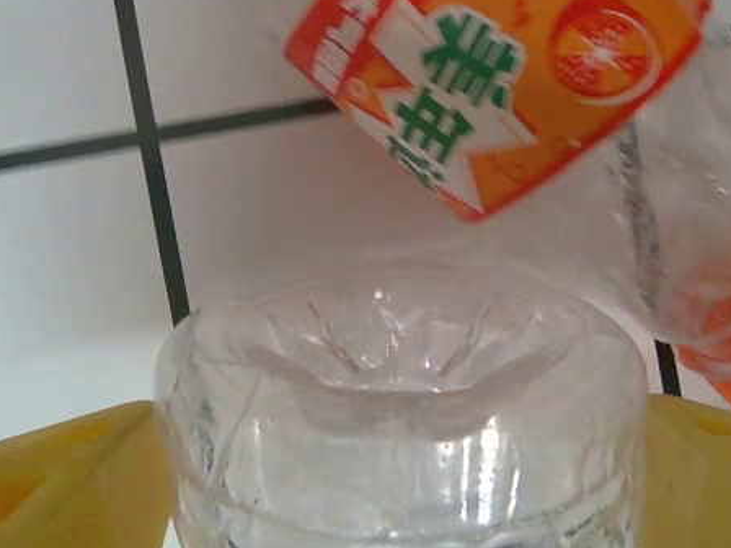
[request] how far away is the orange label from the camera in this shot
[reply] Roughly 8.4 cm.
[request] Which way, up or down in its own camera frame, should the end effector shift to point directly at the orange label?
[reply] Up.
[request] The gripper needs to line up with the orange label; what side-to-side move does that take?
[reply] 1.5 cm to the right.
